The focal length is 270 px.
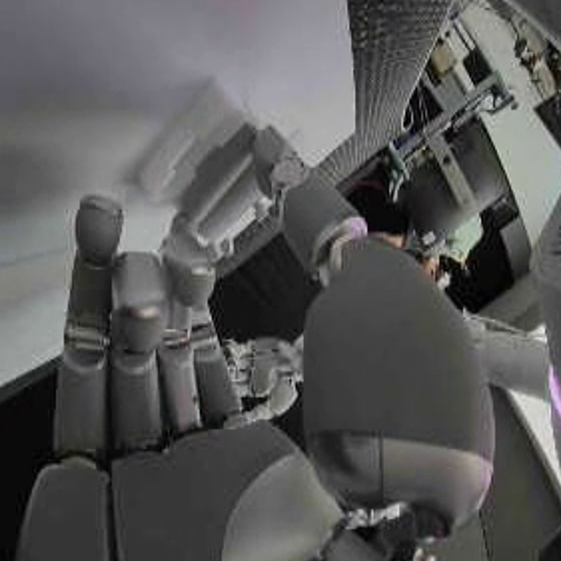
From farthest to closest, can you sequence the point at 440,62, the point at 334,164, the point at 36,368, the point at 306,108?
the point at 440,62 → the point at 334,164 → the point at 36,368 → the point at 306,108

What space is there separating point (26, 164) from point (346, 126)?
299 mm

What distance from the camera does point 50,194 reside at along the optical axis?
0.258ft

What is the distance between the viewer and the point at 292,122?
0.182 metres

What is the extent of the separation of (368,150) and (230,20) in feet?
1.870

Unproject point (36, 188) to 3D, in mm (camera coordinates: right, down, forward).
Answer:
(-90, -27, 70)

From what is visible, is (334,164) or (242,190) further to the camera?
(334,164)

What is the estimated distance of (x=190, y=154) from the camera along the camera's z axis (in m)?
0.112

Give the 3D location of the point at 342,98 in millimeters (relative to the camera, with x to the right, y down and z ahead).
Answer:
(55, -122, 204)

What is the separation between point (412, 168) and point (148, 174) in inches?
57.05

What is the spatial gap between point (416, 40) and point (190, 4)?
234 mm

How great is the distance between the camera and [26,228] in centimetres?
8.0

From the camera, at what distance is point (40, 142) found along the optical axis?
5.9 cm

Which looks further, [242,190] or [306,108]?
[306,108]

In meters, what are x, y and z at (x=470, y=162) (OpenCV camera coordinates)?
(0.966, -0.456, 1.120)

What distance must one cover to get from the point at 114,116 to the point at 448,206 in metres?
1.432

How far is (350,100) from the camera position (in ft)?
0.724

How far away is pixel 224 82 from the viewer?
0.102 meters

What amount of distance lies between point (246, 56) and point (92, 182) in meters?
0.080

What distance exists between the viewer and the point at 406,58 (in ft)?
0.718

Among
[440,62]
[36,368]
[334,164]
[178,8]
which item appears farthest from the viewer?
[440,62]

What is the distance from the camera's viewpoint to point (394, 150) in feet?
3.759
